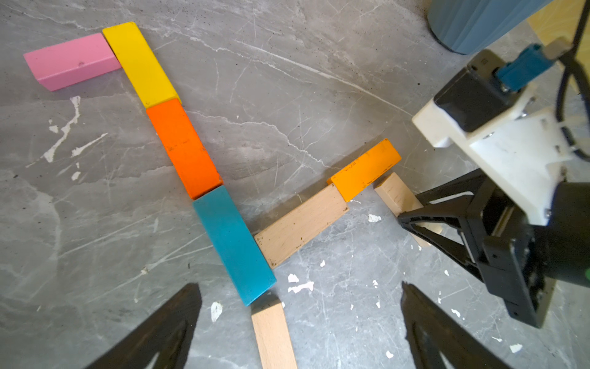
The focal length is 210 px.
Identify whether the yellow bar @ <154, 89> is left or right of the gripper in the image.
Left
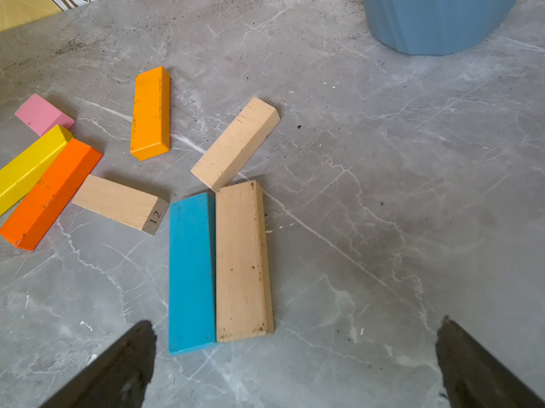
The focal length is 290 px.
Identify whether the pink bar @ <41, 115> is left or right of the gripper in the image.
Left
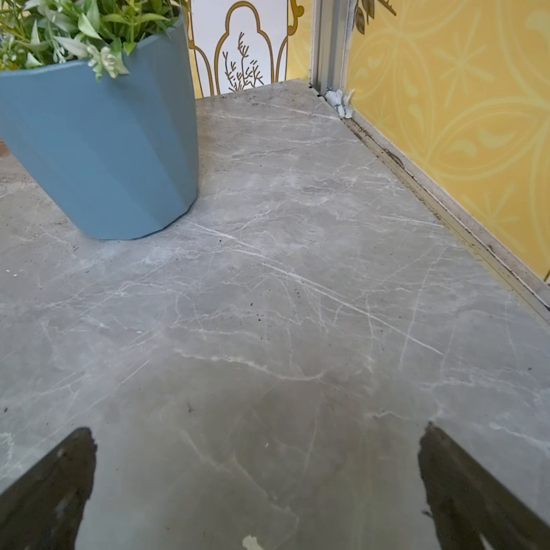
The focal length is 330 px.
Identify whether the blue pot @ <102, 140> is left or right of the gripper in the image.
Left
